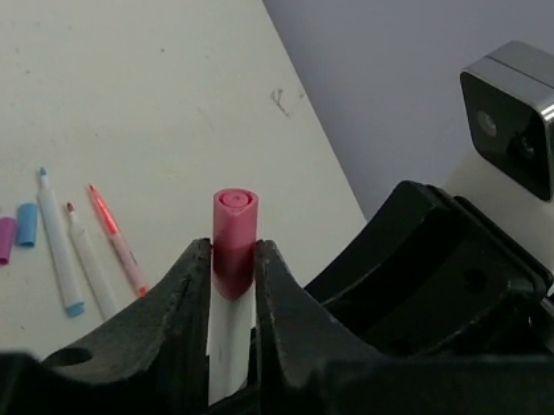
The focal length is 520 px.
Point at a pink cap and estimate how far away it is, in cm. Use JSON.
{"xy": [236, 206], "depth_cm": 13.7}
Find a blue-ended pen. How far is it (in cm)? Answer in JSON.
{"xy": [65, 268], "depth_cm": 36.7}
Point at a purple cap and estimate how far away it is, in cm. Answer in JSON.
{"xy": [5, 226], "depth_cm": 34.8}
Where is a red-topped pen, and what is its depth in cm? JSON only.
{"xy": [126, 259], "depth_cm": 41.5}
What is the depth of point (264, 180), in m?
0.62
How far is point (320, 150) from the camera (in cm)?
76.1
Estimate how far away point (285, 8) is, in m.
0.87
